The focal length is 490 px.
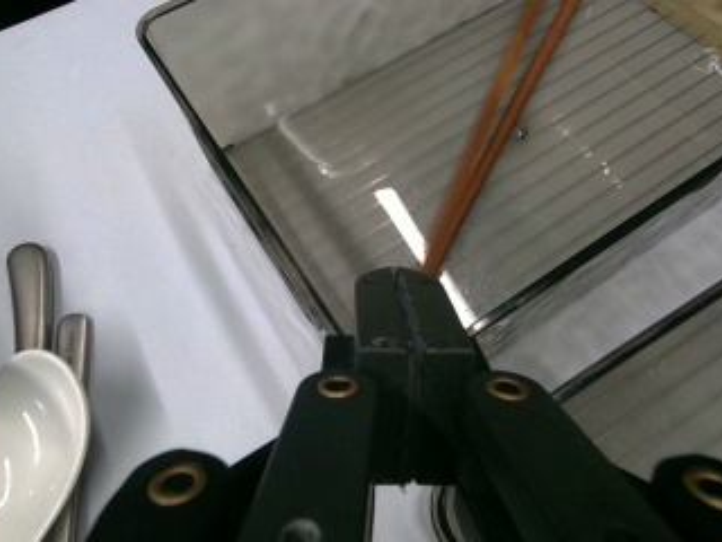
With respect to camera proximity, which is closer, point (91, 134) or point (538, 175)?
point (538, 175)

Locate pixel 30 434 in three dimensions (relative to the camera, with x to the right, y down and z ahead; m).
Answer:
(-0.113, 0.056, 0.162)

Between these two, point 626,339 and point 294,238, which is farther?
point 294,238

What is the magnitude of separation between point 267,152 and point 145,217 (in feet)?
0.213

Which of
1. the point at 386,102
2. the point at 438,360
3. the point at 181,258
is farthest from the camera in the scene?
the point at 386,102

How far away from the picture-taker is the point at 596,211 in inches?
8.38

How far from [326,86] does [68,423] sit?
7.19 inches

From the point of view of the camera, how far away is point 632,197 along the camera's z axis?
0.215 m

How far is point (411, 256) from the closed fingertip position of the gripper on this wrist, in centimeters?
9.8

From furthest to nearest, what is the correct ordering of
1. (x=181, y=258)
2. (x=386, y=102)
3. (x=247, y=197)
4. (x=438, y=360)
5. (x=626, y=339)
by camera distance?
(x=386, y=102) → (x=181, y=258) → (x=626, y=339) → (x=247, y=197) → (x=438, y=360)

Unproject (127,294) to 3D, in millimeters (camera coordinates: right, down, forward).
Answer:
(-102, 10, 209)

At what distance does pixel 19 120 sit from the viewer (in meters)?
0.254

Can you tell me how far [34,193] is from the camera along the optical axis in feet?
0.769

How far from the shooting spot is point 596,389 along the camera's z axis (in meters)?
0.182

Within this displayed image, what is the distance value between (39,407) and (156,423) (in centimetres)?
4.1

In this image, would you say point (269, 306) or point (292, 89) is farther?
point (292, 89)

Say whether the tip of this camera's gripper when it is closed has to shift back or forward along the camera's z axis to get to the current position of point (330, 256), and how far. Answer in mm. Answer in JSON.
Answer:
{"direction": "forward", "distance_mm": 98}

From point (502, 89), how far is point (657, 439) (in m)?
0.166

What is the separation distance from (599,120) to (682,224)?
62 millimetres

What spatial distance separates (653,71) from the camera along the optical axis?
242 mm

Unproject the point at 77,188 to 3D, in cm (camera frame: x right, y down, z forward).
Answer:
(-13.9, -4.0, 23.4)

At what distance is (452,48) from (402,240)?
115 mm

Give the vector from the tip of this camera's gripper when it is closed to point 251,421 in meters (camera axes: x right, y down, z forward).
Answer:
(-0.047, 0.050, 0.072)

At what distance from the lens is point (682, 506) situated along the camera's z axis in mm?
52

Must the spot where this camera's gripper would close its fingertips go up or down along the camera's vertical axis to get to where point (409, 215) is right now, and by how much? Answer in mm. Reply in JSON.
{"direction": "up", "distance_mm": 31}

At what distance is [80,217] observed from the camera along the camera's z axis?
0.227 metres

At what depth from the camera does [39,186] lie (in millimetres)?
236
